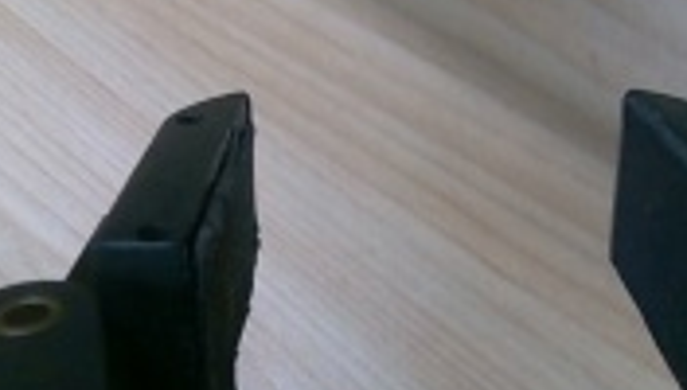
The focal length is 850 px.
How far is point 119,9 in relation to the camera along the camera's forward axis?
188mm

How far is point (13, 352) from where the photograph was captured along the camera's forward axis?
0.07m

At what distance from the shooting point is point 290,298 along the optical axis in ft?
0.59

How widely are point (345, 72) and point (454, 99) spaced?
0.02 meters

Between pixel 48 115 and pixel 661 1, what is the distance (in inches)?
5.30

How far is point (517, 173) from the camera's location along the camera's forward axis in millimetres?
173

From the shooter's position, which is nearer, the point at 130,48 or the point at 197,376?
the point at 197,376

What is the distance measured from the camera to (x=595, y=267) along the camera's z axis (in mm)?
171

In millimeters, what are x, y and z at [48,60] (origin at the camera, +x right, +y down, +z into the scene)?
(-67, -31, 191)

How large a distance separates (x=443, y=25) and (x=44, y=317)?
12.3 cm

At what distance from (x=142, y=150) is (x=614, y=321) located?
0.10 m

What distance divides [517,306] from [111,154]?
0.09m

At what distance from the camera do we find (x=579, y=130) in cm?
17.1

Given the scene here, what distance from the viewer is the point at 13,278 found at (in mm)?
193

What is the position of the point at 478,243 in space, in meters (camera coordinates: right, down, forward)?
(0.028, 0.010, 0.174)

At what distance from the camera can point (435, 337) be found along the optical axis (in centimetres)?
17.6

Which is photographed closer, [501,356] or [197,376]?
[197,376]

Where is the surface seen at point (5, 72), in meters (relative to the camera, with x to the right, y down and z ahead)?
(-0.077, -0.028, 0.193)

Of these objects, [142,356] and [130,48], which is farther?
[130,48]

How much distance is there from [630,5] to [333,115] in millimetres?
65

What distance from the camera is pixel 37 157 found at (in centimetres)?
19.1
